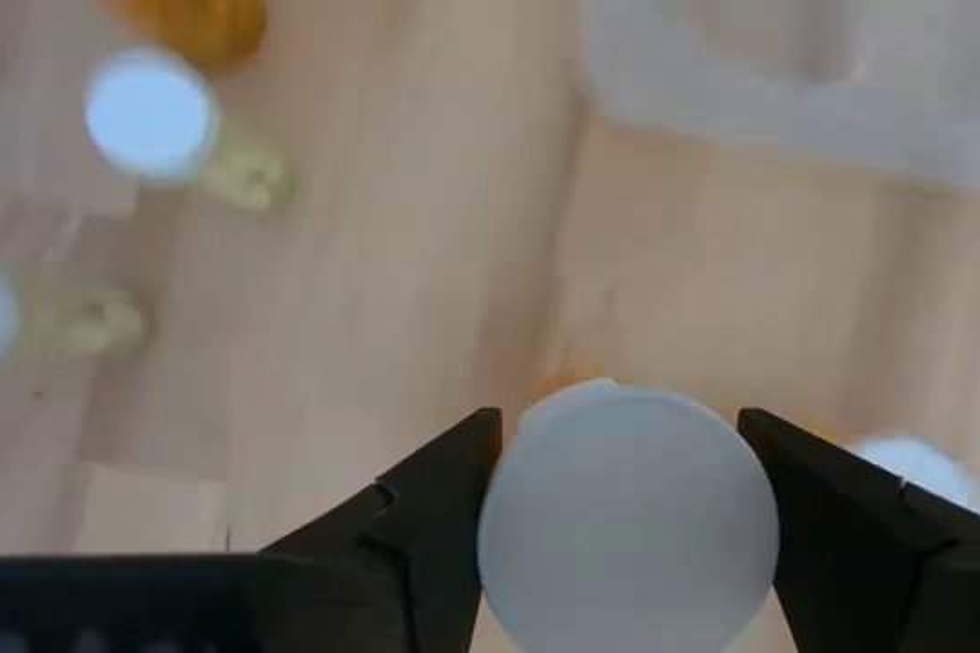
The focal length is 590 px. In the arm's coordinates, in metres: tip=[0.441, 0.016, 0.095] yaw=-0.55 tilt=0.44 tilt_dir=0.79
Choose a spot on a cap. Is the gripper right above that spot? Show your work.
Cap: at (627, 517)
Spot straight below the gripper: (630, 429)
Gap right in the image ≈ -0.006 m
Gap up in the image ≈ -0.009 m
Image right, in the arm's axes = (cos(yaw), sin(yaw)) = (cos(-0.55), sin(-0.55)) = (0.853, -0.523)
Image up, in the arm's axes = (-sin(yaw), cos(yaw)) = (0.523, 0.853)
Move = gap right · image right + gap up · image up = -0.006 · (0.853, -0.523) + (-0.009) · (0.523, 0.853) = (-0.010, -0.005) m
Target = tip + move = (0.441, 0.016) + (-0.010, -0.005) = (0.431, 0.011) m
Distance to move = √((-0.010)² + (-0.005)²) = 0.011 m
Lined up (within 0.02 m)? 0.011 < 0.02, so yes
